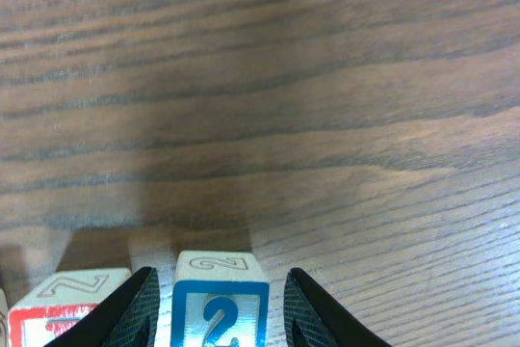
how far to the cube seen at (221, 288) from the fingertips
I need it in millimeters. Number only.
2
